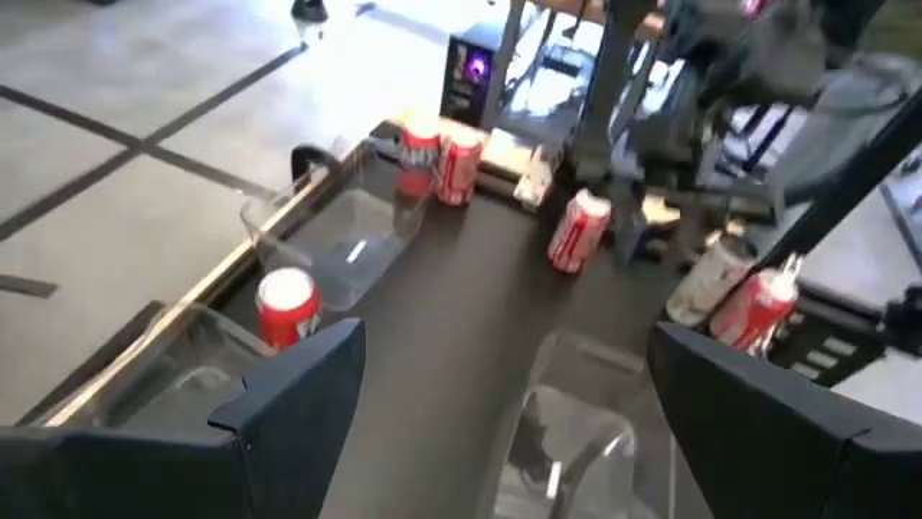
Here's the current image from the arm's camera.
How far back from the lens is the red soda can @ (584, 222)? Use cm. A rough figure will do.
Close to 68 centimeters.
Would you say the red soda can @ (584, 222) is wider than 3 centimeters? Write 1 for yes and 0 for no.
1
